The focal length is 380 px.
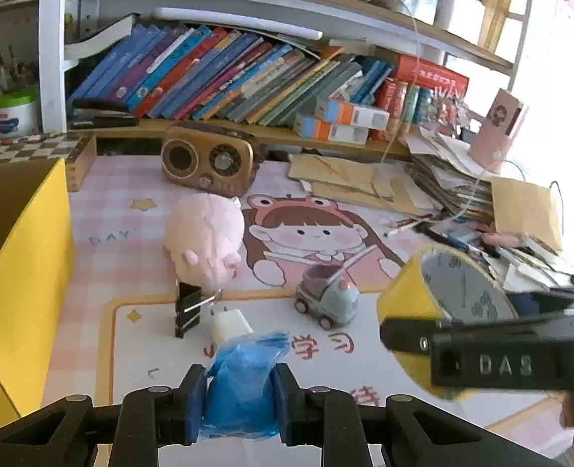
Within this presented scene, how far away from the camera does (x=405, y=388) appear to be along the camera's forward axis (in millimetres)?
299

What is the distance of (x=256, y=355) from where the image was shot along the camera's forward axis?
136 millimetres

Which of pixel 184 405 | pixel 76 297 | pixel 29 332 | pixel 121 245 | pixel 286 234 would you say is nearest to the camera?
pixel 184 405

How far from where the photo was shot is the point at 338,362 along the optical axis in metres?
0.311

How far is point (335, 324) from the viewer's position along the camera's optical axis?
13.69 inches

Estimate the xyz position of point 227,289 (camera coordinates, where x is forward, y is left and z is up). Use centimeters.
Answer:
(36.4, 5.8, -5.4)

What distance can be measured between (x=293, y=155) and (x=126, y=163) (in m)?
0.308

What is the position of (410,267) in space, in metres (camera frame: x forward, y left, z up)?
(0.196, -0.067, -0.017)

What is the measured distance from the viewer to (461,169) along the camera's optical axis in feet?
2.024

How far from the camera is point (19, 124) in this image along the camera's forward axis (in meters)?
0.566

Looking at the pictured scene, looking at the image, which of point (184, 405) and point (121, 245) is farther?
point (121, 245)

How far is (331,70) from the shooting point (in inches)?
28.01

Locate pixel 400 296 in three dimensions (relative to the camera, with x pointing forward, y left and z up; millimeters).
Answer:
(191, -61, -32)

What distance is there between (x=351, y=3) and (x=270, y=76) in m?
0.217

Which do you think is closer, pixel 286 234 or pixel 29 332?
pixel 29 332

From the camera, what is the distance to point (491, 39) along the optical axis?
27.85 inches

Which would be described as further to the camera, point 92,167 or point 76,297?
point 92,167

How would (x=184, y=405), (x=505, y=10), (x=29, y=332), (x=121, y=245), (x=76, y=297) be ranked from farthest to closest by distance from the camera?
(x=505, y=10) → (x=121, y=245) → (x=76, y=297) → (x=29, y=332) → (x=184, y=405)

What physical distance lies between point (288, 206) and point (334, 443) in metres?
0.477

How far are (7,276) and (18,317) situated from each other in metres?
0.031

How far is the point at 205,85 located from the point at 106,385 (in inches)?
22.89

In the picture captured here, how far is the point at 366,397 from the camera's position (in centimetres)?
28.4

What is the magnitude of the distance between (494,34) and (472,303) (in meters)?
0.797
